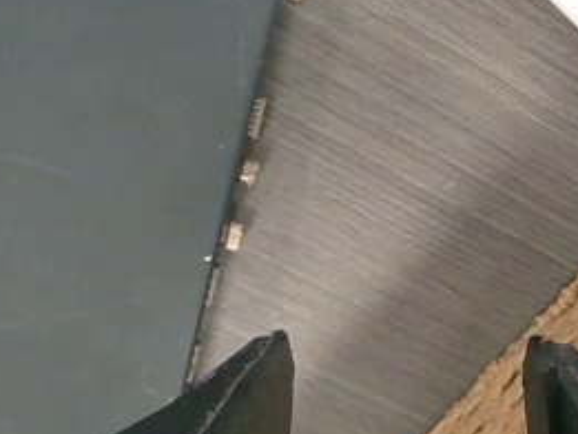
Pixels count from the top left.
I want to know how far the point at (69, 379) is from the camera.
30.2 centimeters.
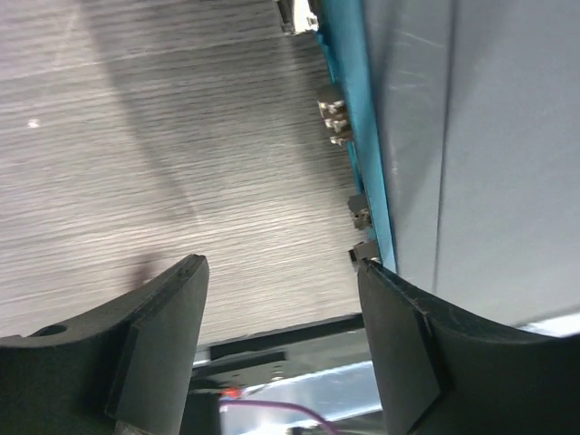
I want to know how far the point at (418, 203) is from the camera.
10.4 centimeters.
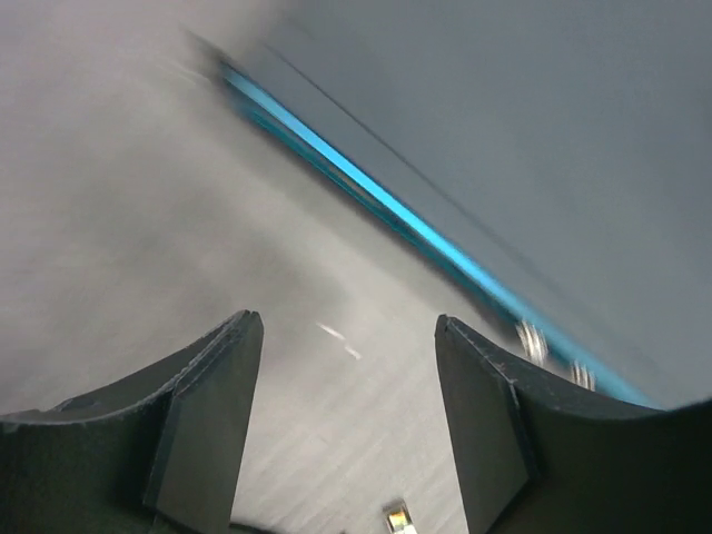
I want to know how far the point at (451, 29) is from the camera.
20.0 centimeters.
